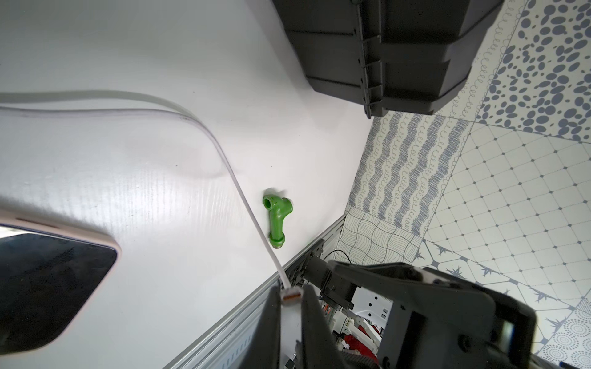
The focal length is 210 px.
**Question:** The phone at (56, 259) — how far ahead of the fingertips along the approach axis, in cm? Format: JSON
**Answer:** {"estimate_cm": 3.0}

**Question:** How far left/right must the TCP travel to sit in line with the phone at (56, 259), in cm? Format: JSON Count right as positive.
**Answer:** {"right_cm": -14.5}

